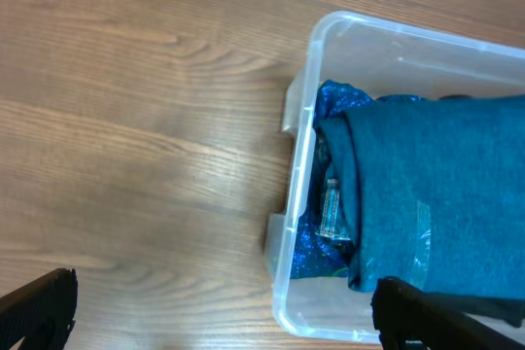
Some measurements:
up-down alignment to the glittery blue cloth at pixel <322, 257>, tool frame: down by 154mm
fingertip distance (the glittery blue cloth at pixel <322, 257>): 266mm
